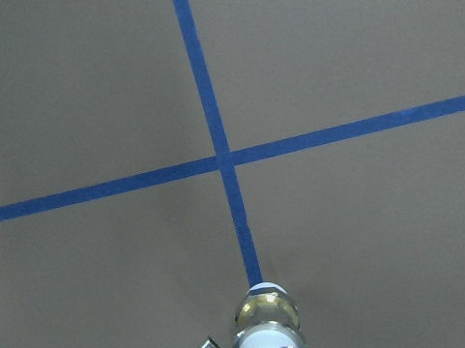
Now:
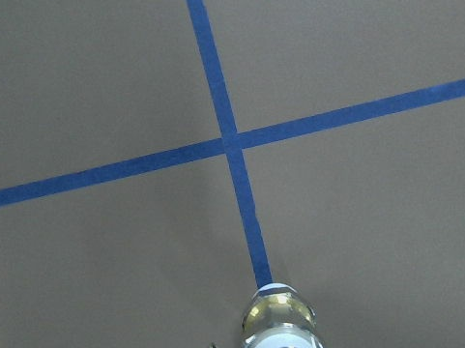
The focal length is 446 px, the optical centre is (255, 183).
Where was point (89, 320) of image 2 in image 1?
[100, 317]
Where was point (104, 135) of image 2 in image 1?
[112, 154]
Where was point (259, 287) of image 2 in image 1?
[251, 286]
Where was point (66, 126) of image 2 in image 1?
[78, 146]
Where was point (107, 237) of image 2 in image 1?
[116, 243]
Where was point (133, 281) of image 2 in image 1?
[139, 282]
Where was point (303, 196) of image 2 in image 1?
[288, 206]
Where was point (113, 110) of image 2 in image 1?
[120, 132]
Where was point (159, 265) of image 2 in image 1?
[162, 268]
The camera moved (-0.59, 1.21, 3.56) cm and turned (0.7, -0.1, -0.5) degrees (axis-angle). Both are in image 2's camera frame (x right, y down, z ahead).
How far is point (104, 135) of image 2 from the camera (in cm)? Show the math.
Match in image 1: (112, 154)
Lens distortion: small
Without the rotation = (112, 154) rotated by (-0.7, 0.1, 0.5) degrees = (113, 158)
Disparity in y = 158 − 135 = 23 px
Pixels from centre = 158 − 183 = -25 px
Depth = (focal length × move down − pixels from centre × move ahead) / disparity = (446 × 1.21 − (-25) × 3.56) / 23 = (539.66 − (-89)) / 23 = 628.66 / 23 = 27.3 cm
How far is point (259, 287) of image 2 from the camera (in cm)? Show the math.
Match in image 1: (251, 286)
Lens distortion: small
Without the rotation = (251, 286) rotated by (-0.7, 0.1, 0.5) degrees = (251, 292)
Disparity in x = 251 − 259 = -8 px, too small to triangulate
Estimated depth ≈ 27.6 cm
